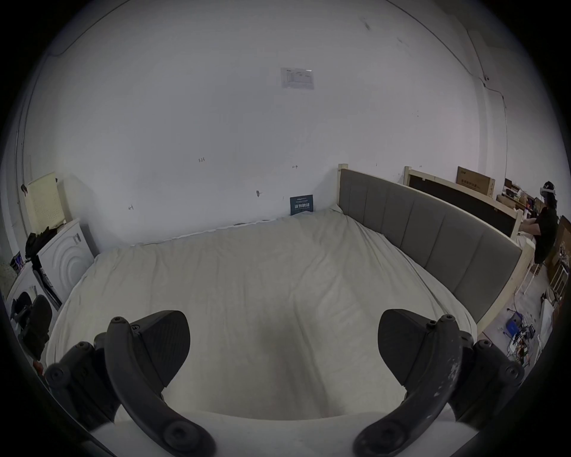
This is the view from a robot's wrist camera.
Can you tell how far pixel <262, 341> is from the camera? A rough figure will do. 40 centimeters
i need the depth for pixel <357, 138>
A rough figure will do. 112 centimeters
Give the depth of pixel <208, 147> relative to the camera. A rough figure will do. 91 centimeters
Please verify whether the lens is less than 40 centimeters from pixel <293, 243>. no
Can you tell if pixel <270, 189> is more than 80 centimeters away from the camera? yes
